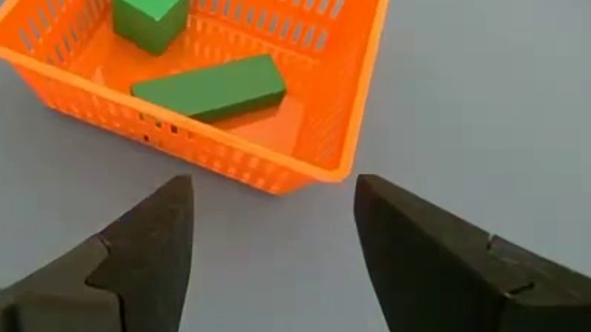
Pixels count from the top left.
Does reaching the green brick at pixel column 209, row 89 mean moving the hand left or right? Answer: Left
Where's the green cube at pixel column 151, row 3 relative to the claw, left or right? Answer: Left
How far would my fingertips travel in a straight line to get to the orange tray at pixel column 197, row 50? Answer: Approximately 6.2 inches
